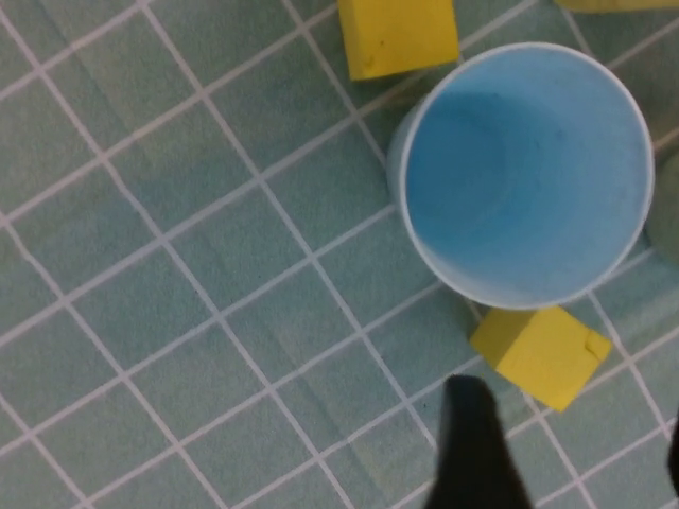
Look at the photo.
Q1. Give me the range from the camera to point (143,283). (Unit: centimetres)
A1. 27.4 centimetres

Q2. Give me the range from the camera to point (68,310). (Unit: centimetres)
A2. 27.3 centimetres

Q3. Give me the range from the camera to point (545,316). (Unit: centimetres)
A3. 25.3 centimetres

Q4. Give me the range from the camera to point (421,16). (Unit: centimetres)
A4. 23.1 centimetres

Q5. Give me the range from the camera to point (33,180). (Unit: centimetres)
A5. 26.4 centimetres

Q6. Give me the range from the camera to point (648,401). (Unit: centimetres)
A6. 30.3 centimetres

